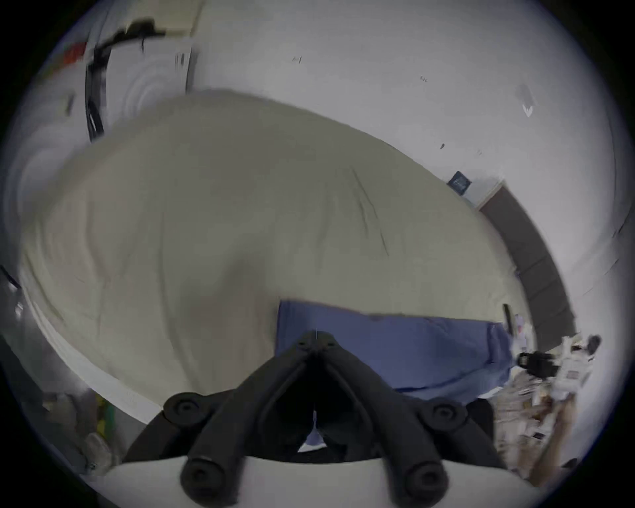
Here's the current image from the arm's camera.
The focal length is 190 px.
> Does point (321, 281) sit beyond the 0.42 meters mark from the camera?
nope
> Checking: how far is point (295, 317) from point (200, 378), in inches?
about 4.8 inches
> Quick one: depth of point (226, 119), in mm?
about 413 millimeters
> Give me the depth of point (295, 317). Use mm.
about 200 millimeters
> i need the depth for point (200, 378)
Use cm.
about 12.8 centimeters
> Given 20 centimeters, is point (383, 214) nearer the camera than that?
nope
